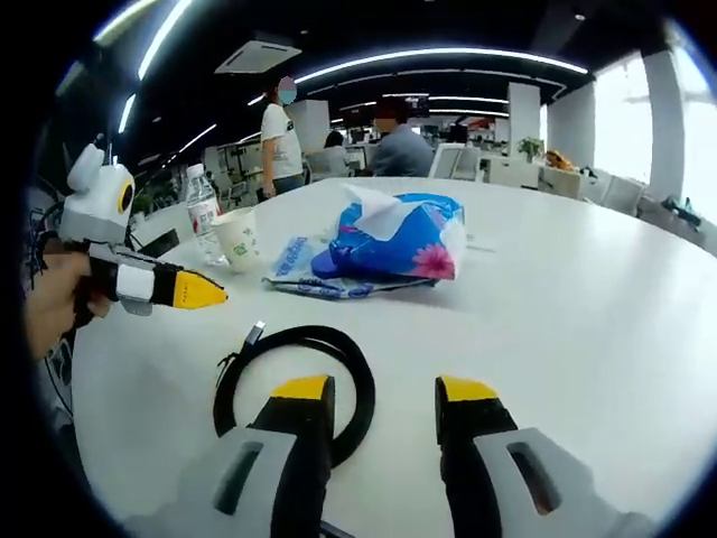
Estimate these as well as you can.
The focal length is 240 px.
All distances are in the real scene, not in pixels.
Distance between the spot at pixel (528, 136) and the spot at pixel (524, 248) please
~556.8 cm
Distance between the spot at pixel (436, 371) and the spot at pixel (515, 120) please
~583.3 cm
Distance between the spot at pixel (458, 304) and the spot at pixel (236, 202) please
~508.0 cm
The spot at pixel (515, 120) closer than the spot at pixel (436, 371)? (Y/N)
N
